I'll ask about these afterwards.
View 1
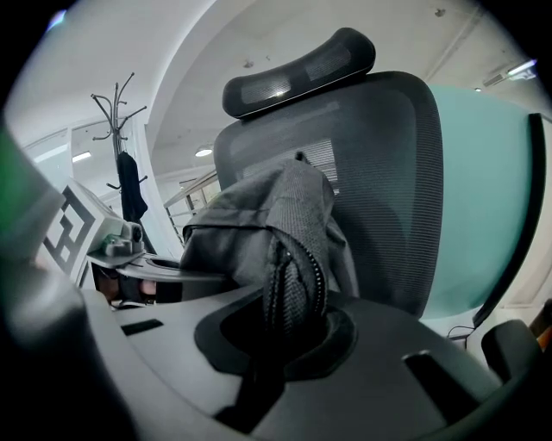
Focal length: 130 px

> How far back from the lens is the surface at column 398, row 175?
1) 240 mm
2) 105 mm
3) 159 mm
3
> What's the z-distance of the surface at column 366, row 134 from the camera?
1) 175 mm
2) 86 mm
1
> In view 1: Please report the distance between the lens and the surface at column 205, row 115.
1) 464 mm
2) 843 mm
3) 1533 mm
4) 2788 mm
4
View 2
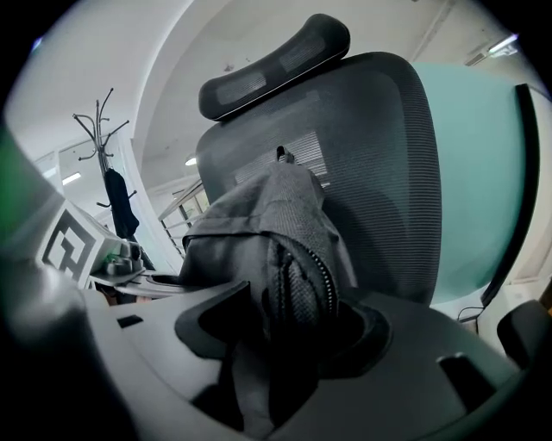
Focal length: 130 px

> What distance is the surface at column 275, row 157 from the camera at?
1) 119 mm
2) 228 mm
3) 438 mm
2
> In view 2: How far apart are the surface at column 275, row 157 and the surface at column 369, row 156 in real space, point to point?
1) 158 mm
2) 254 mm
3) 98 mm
1
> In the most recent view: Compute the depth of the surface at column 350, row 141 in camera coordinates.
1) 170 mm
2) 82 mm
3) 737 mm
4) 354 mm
1
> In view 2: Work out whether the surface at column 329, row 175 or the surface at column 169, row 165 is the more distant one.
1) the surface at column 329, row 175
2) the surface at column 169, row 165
2
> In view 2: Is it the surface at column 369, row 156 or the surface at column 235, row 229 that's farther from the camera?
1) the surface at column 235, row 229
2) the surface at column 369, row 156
2
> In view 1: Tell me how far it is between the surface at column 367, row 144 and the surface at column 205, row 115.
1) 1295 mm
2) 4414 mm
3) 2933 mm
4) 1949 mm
2
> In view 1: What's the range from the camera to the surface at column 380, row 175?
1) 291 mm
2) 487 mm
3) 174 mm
3
